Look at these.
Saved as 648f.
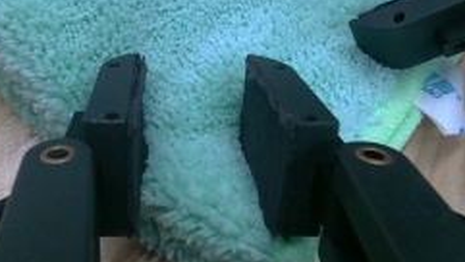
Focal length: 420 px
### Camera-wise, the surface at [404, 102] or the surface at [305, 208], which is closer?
surface at [305, 208]

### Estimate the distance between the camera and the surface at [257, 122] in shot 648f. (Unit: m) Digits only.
0.089

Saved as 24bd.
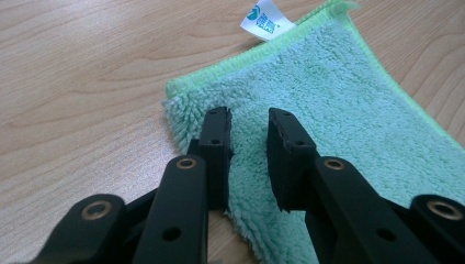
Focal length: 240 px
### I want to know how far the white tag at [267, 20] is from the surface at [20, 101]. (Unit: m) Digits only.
0.121

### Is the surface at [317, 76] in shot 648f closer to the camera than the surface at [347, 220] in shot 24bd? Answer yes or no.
No

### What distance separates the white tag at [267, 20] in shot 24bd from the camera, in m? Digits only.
0.126

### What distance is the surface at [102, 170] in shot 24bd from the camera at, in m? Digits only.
0.097

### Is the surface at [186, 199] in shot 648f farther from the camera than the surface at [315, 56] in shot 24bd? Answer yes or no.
No

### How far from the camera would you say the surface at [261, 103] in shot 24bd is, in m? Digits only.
0.110

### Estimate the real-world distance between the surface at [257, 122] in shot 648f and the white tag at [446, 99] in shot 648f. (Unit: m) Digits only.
0.069

